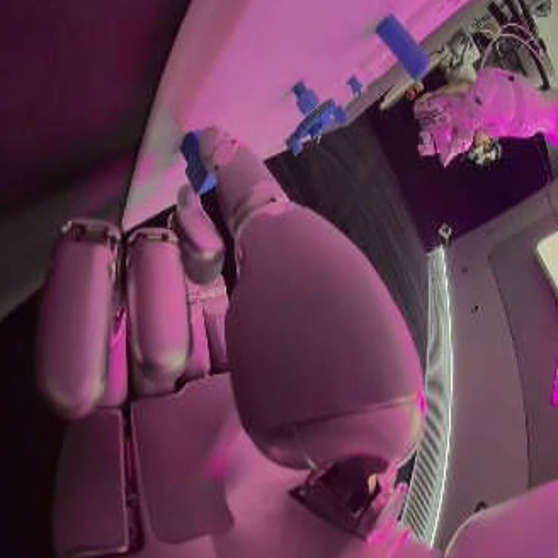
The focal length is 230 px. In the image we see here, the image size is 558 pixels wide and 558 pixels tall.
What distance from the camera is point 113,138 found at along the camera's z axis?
0.077m

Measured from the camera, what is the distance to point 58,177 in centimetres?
6.6

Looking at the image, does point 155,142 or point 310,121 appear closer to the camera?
point 155,142

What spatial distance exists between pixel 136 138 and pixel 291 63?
82mm

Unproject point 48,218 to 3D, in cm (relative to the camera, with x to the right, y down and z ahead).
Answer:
(-11.9, -2.1, 7.9)

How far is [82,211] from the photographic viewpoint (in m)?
0.100

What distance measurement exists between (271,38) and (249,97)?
0.105 feet

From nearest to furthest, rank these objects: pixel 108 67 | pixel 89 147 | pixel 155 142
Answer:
1. pixel 108 67
2. pixel 89 147
3. pixel 155 142

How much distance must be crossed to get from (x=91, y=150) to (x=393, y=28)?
18.0 cm

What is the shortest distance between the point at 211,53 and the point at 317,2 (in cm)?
4.3

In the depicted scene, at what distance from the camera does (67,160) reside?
6.4 centimetres

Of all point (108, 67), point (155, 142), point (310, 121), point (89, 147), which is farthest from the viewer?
point (310, 121)

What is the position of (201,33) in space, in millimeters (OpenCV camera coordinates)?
(-24, -64, 54)

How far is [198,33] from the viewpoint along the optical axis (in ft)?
0.177

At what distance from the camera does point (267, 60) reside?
7.6 centimetres

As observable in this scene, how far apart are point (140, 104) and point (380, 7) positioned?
0.434ft

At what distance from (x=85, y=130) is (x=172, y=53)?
4.3 cm

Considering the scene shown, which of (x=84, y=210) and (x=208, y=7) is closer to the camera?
(x=208, y=7)

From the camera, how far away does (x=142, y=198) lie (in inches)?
5.32

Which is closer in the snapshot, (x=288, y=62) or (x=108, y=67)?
(x=108, y=67)

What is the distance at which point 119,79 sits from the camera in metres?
0.055

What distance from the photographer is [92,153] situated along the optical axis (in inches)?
2.89

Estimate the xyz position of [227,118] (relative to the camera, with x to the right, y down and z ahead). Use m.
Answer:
(-0.024, -0.061, 0.096)
